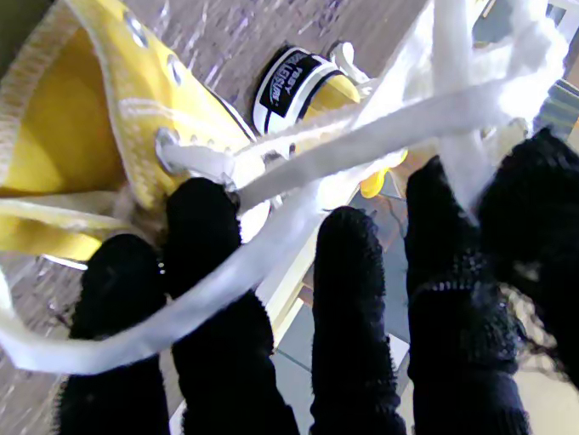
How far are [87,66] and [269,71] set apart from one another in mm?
167

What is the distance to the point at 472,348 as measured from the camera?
0.095m

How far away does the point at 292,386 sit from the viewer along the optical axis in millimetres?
525

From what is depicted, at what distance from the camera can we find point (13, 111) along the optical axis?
13.0cm

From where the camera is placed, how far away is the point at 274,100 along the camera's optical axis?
283mm

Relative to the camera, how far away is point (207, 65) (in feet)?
0.751

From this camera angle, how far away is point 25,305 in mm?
207

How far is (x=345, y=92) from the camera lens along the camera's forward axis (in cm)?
28.9

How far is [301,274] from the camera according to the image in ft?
1.732

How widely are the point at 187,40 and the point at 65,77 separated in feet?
0.274

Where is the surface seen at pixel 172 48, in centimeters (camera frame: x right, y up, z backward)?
(-4.8, 7.0, -19.8)

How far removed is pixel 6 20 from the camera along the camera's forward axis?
133 mm

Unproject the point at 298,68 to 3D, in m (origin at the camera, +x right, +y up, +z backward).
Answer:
(0.006, 0.090, -0.284)

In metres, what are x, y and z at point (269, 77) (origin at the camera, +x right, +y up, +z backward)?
(-0.012, 0.085, -0.286)
